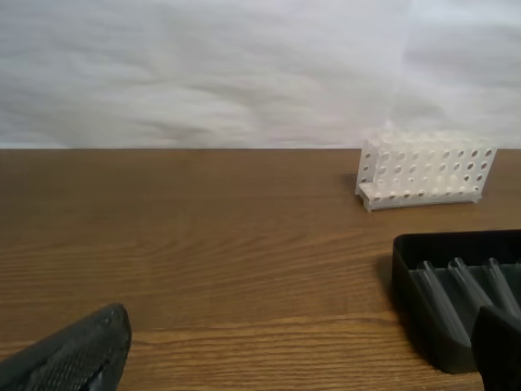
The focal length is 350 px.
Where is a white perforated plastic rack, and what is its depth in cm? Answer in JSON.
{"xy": [428, 168], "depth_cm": 47.5}
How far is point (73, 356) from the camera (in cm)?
7.5
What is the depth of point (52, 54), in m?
0.519
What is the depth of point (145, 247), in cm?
38.5
